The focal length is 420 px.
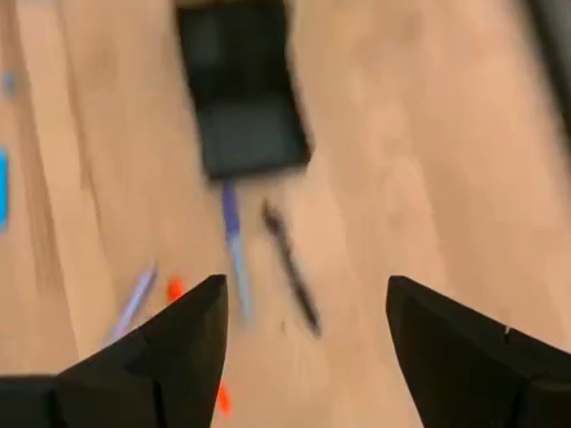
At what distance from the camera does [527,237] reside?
440mm

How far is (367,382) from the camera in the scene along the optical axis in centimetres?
40.8

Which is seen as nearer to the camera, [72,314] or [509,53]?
[72,314]

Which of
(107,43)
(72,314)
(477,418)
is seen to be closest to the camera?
(477,418)

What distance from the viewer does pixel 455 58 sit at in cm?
46.2

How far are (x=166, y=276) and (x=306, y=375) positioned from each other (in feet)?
0.554

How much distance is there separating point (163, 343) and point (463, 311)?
0.189ft

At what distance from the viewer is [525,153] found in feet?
1.486

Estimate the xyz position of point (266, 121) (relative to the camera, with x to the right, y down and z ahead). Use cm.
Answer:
(-2.0, -9.7, 43.6)

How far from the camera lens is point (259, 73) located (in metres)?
0.441

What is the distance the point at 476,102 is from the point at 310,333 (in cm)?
30.2

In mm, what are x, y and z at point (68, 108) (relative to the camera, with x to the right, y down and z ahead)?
(-227, -110, 424)

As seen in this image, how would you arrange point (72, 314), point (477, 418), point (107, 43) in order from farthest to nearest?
point (107, 43), point (72, 314), point (477, 418)

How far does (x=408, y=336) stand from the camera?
9.3cm

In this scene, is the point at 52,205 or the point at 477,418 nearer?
the point at 477,418

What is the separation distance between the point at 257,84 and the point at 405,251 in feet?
0.760

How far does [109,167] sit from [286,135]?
0.185 m

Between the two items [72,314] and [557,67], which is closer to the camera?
[72,314]

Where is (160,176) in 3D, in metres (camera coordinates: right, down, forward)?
(-0.129, -0.038, 0.422)

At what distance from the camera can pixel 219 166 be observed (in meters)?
0.425

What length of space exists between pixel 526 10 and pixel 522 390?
0.539 m

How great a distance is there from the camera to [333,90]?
0.448m

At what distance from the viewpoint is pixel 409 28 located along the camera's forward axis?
46.3 cm
